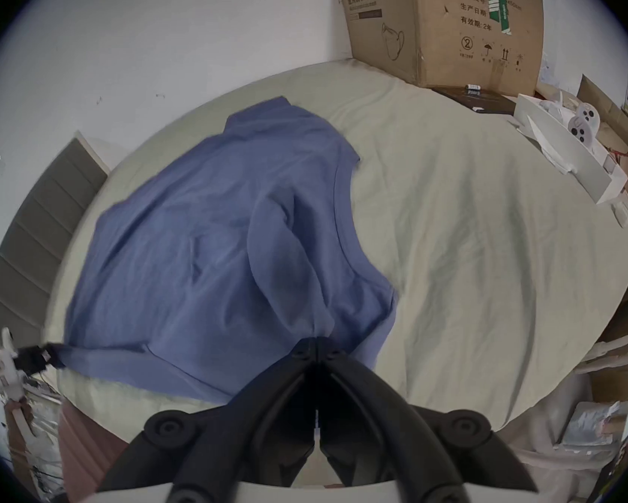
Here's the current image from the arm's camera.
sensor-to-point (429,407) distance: 10.7 cm
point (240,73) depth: 70.8 cm
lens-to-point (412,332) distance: 13.9 cm
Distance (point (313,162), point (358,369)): 23.7 cm
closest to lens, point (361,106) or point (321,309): Point (321,309)
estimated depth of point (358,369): 7.4 cm
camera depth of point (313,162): 25.2 cm
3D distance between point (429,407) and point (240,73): 116.9 cm
